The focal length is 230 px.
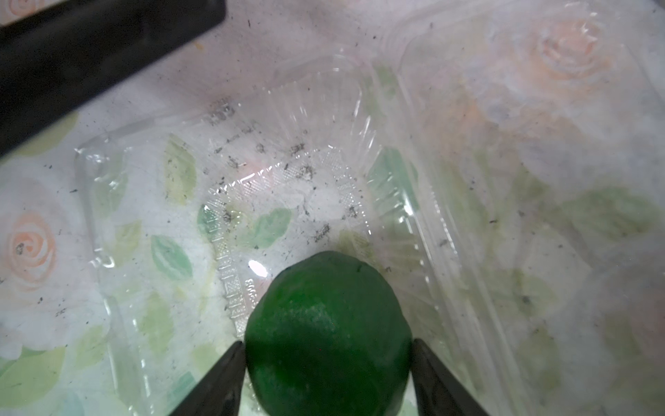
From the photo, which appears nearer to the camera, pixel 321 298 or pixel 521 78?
pixel 321 298

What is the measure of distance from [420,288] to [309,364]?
82 mm

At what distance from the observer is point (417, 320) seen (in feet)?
0.441

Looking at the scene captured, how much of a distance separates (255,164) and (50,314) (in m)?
0.166

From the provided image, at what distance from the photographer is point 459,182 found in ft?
0.451

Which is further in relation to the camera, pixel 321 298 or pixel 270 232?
pixel 270 232

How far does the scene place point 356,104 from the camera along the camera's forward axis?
0.478ft

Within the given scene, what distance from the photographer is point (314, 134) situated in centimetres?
14.7

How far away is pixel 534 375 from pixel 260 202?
18.1 centimetres

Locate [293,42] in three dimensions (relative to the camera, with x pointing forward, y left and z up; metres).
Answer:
(0.152, 0.022, 0.106)

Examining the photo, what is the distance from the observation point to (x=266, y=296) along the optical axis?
9.5 cm

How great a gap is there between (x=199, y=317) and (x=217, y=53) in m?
0.161

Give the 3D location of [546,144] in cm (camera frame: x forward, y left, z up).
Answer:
(13.5, -12.7, 3.9)

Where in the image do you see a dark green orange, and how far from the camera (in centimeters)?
(327, 331), 8.1 centimeters

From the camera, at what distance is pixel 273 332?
0.086 meters

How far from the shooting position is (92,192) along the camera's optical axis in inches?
6.20

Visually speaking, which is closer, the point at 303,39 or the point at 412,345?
the point at 412,345

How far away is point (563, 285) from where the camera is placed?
129 mm

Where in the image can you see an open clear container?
(288, 173)
